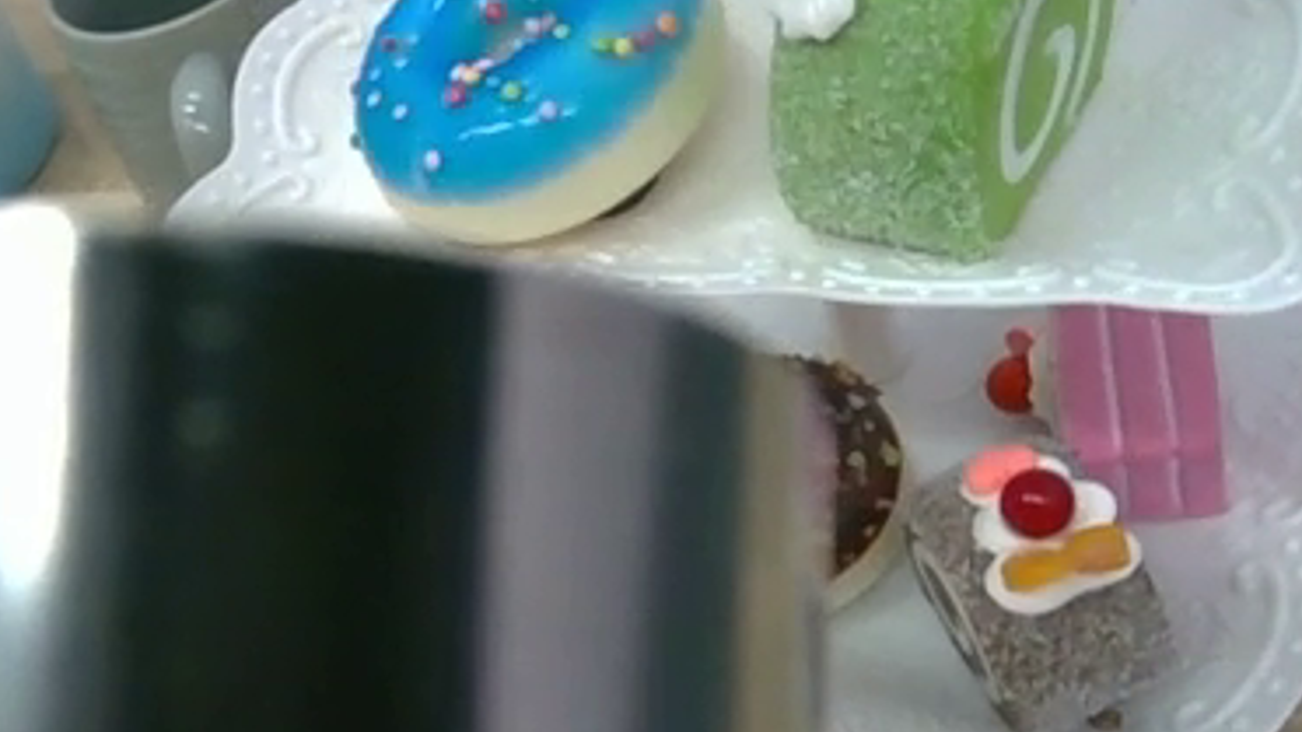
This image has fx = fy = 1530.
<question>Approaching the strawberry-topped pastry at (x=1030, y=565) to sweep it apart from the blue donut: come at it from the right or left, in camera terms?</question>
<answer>left</answer>
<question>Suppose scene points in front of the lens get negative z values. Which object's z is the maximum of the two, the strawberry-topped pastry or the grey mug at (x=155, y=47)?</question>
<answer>the strawberry-topped pastry</answer>
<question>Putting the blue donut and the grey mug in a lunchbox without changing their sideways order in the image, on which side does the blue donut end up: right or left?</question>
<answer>right</answer>
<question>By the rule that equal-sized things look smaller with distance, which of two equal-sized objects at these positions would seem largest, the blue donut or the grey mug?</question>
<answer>the blue donut</answer>
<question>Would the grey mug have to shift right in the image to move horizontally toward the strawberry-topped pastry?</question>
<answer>yes</answer>
